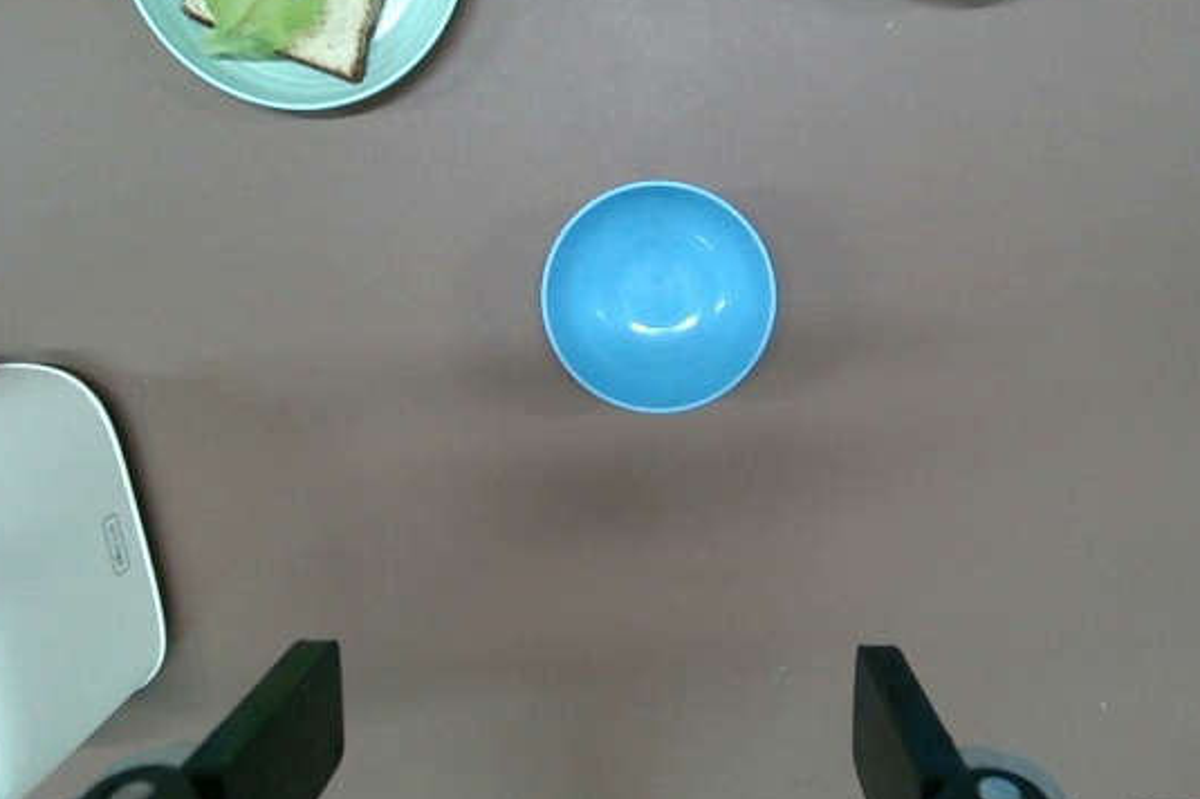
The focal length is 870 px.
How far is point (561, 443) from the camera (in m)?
0.57
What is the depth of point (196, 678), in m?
0.60
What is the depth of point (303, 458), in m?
0.57
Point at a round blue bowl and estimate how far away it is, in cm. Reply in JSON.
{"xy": [660, 295], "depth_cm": 53.6}
